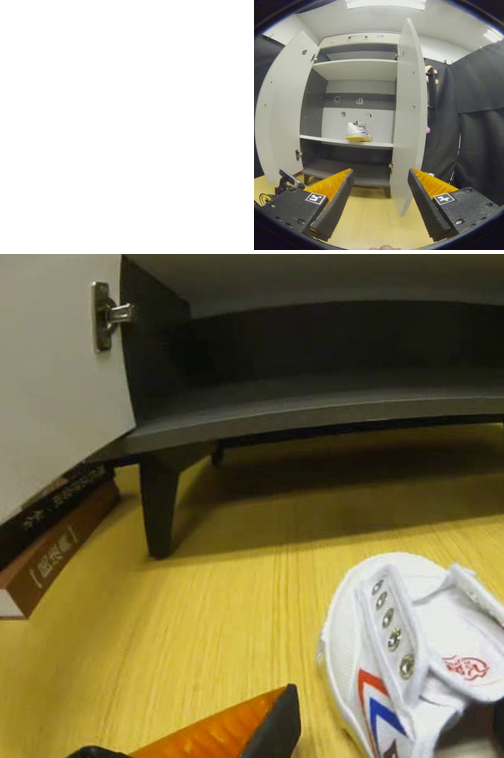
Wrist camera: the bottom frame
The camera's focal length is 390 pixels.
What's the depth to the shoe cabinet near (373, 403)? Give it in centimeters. The shoe cabinet near (373, 403) sits about 22.4 cm away.
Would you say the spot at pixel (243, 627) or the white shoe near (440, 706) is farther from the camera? The spot at pixel (243, 627), I'd say.
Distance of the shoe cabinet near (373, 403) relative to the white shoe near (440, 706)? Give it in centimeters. About 19.5 cm.
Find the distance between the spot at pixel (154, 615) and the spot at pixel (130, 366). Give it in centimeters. About 19.4 cm, straight-line.
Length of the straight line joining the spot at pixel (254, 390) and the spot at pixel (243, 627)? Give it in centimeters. About 23.2 cm apart.
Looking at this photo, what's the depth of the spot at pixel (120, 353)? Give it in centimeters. Roughly 24.2 cm.
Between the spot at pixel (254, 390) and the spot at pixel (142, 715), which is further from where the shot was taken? The spot at pixel (254, 390) is more distant.
